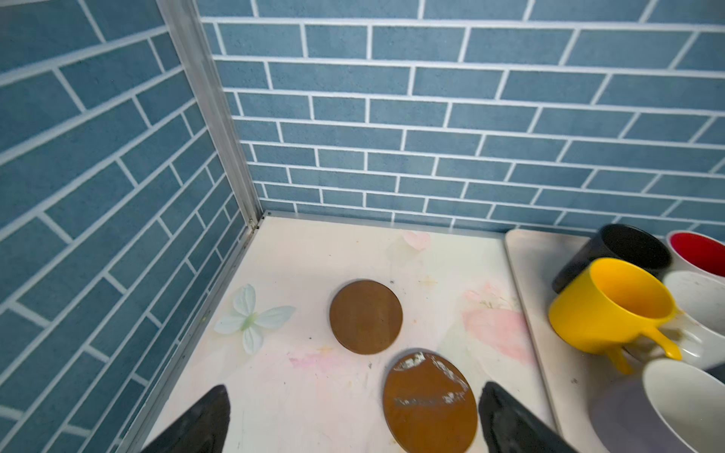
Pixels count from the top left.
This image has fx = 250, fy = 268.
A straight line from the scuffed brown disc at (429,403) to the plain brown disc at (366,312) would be 13 cm long.
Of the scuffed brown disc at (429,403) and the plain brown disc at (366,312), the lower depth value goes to the scuffed brown disc.
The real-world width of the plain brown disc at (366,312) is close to 11 cm.
